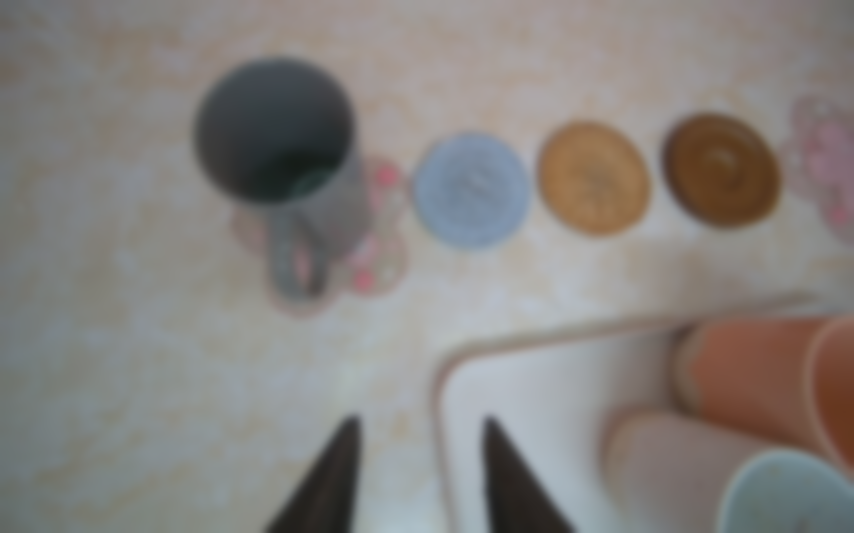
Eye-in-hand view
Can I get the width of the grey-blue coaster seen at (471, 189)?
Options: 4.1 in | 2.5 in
4.1 in
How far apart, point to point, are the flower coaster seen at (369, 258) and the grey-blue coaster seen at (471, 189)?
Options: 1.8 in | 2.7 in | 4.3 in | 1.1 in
4.3 in
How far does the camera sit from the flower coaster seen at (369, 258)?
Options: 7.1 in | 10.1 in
10.1 in
